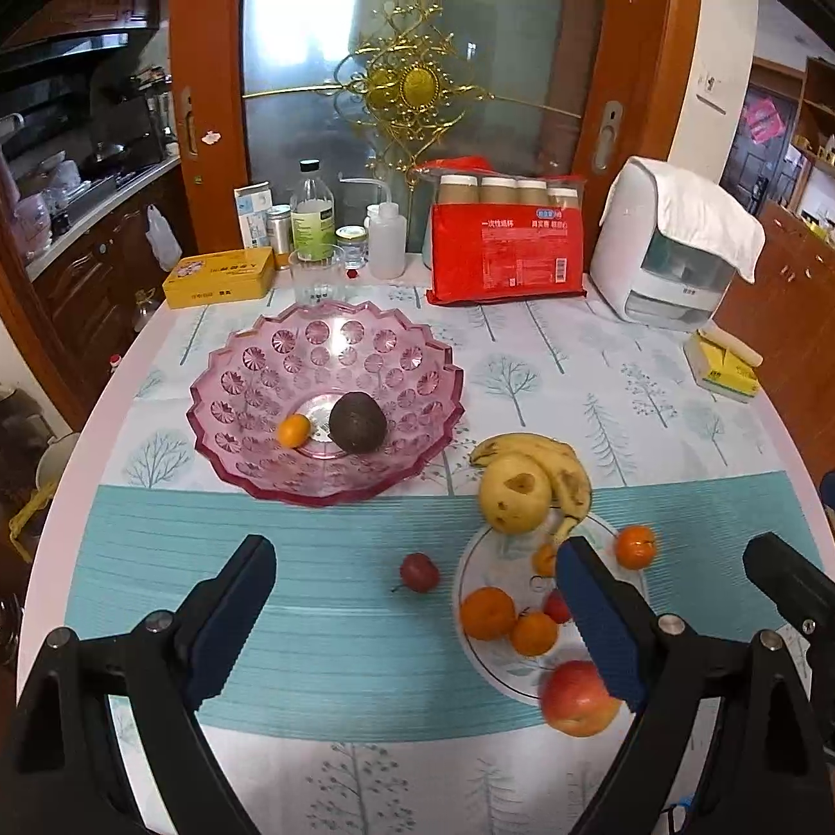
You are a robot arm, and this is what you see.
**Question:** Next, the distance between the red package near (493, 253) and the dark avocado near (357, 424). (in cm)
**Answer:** 35.4 centimeters

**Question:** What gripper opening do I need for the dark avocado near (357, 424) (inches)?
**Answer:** 2.2 inches

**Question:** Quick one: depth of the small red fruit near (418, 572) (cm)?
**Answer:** 30.7 centimeters

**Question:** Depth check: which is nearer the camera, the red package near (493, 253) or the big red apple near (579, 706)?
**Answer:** The big red apple

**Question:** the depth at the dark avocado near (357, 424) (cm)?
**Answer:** 36.6 centimeters

